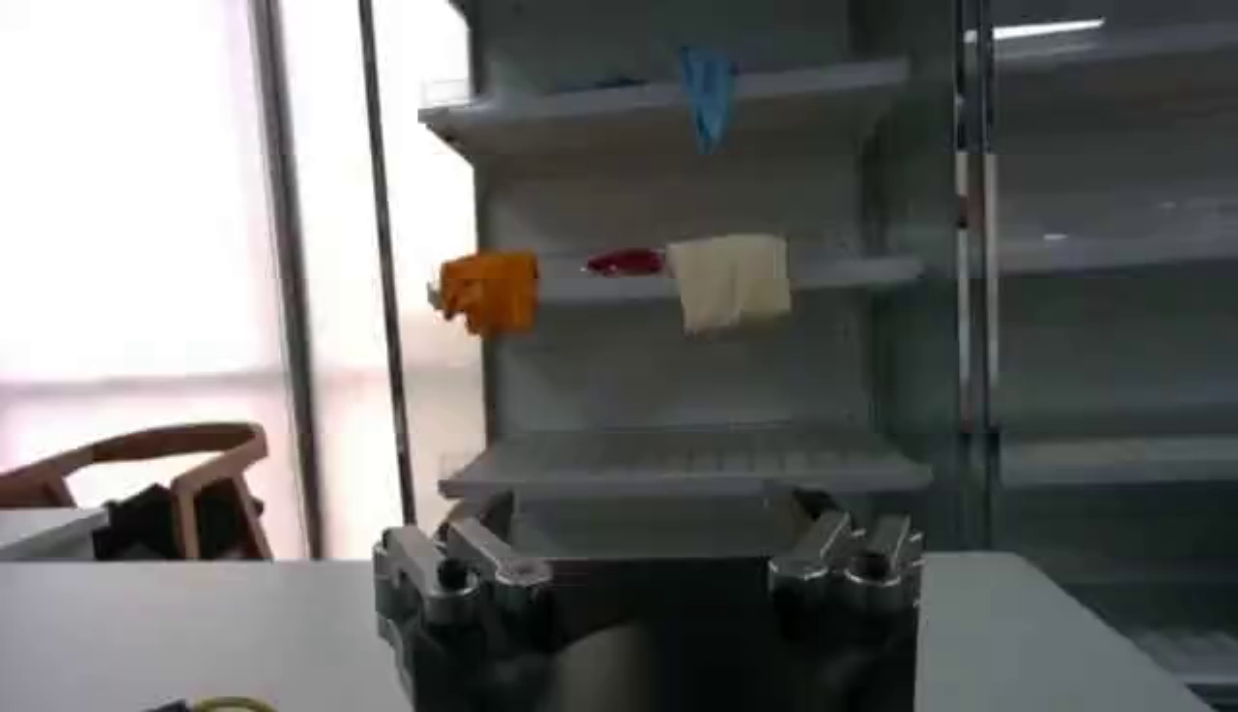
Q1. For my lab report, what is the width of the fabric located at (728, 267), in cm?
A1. 18.9 cm

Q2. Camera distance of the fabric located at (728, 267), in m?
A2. That's 1.115 m.

